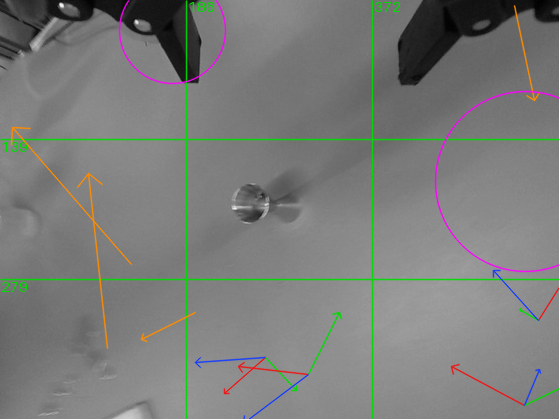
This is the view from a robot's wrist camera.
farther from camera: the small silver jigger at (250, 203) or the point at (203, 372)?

The point at (203, 372).

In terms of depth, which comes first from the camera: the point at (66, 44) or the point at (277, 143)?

The point at (277, 143).

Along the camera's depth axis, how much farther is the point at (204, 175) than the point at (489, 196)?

About 18 cm.

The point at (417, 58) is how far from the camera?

About 13 cm.

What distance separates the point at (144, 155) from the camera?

About 63 cm.

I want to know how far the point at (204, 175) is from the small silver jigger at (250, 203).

About 19 cm.

